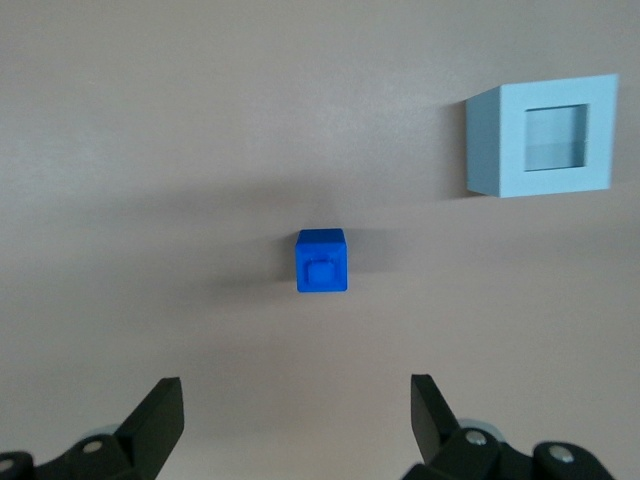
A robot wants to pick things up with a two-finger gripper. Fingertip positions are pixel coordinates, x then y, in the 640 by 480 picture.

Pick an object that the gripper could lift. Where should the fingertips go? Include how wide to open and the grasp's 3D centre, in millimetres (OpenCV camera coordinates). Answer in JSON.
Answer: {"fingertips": [[286, 262], [356, 259]], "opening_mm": 65, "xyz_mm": [-3, 19, 360]}

